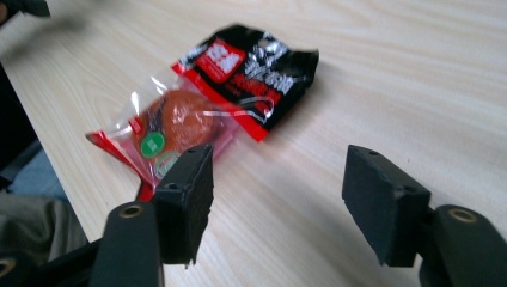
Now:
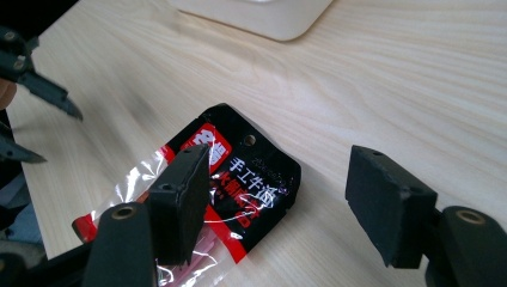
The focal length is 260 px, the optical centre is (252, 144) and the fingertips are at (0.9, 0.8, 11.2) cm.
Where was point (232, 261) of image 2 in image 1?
[252, 141]
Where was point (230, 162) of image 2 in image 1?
[245, 64]
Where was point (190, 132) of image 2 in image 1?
[201, 51]
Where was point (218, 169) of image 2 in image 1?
[233, 74]
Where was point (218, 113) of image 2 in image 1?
[229, 32]
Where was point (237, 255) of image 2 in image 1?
[258, 134]
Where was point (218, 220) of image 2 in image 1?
[238, 108]
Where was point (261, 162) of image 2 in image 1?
[275, 59]
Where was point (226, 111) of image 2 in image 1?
[237, 29]
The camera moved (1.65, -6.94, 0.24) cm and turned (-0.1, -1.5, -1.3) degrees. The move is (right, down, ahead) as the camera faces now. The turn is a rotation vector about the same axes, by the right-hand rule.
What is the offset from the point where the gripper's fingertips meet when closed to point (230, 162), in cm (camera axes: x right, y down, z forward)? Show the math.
Same point in image 1: (245, 64)
Lens distortion: small
Corrected for the turn = (245, 64) rotated by (0.1, 1.5, 1.3) degrees = (254, 63)
Shift in y = 63 - 162 = -99 px
Pixels from centre = 63 - 144 = -81 px
Depth = (focal length * move down - pixels from centre * move ahead) / shift = (260 * (-6.94) - (-81) * 0.24) / (-99) = (-1804.4 - (-19.44)) / (-99) = -1784.96 / (-99) = 18.0 cm
Right of the camera = (x - centre x) * depth / focal length = (230 - 252) * 18.0 / 260 = -1.5 cm
Down from the camera = (y - centre y) * depth / focal length = (162 - 144) * 18.0 / 260 = 1.2 cm
From the fingertips = (right, down, depth) - fingertips = (-1.5, 1.2, 18.0) - (0.9, 0.8, 11.2) = (-2.4, 0.4, 6.8) cm
Between the fingers? no
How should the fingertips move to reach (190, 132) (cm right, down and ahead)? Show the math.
Same point in image 1: (201, 51)
Lens distortion: small
Corrected for the turn = (201, 51) rotated by (0.1, 1.5, 1.3) degrees = (210, 50)
Shift in y = 50 - 132 = -82 px
Pixels from centre = 50 - 144 = -94 px
Depth = (focal length * move down - pixels from centre * move ahead) / shift = (260 * (-6.94) - (-94) * 0.24) / (-82) = (-1804.4 - (-22.56)) / (-82) = -1781.84 / (-82) = 21.7 cm
Right of the camera = (x - centre x) * depth / focal length = (190 - 252) * 21.7 / 260 = -5.2 cm
Down from the camera = (y - centre y) * depth / focal length = (132 - 144) * 21.7 / 260 = -1.0 cm
From the fingertips = (right, down, depth) - fingertips = (-5.2, -1.0, 21.7) - (0.9, 0.8, 11.2) = (-6.1, -1.8, 10.5) cm
Between the fingers? no
